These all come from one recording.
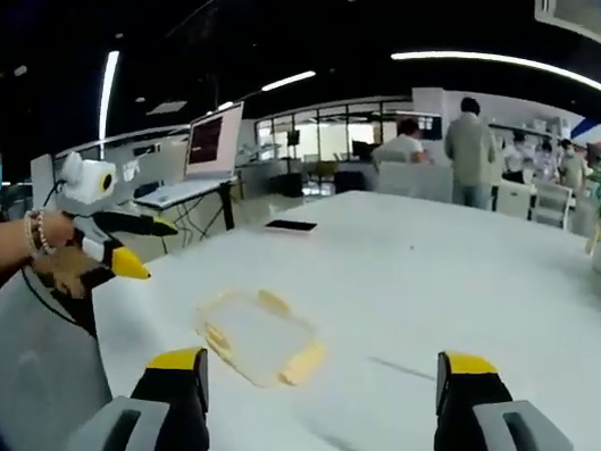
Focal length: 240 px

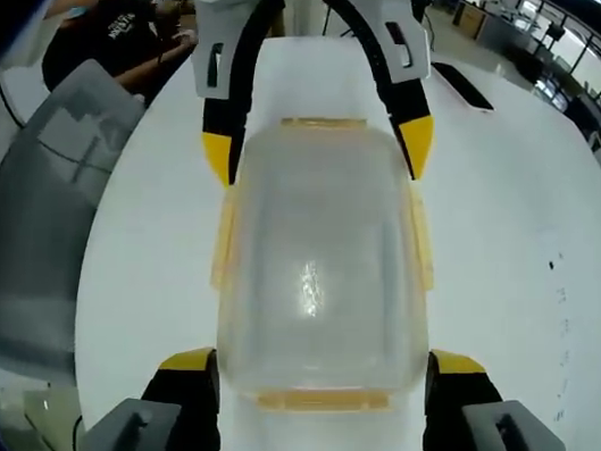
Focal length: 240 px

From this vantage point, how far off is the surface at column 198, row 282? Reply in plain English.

Roughly 0.190 metres from the viewpoint.

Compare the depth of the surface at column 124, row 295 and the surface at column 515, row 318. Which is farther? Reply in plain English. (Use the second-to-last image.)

My answer is the surface at column 124, row 295.

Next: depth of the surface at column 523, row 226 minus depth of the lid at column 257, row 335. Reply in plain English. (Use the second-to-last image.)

About 0.326 metres further away.

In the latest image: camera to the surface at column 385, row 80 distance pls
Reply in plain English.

Its depth is about 0.100 metres.

